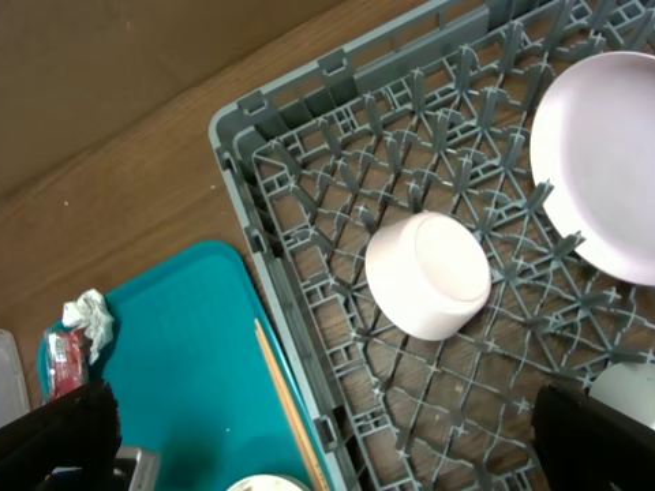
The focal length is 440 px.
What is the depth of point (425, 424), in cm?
44.6
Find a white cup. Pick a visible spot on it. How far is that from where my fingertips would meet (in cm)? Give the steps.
Where the fingertips would meet: pixel (325, 406), depth ≈ 9.5 cm
White cup: pixel (429, 272), depth ≈ 36.6 cm
Ahead = object depth − fingertip depth = 36.6 − 9.5 = 27.1 cm
Right of the fingertips ≈ 8.5 cm
Down from the fingertips ≈ -1.1 cm
Total distance = √(ahead² + right² + down²) = √(27.1² + 8.5² + (-1.1)²) = 28.4 cm
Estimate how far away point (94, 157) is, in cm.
63.7
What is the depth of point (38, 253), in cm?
62.2
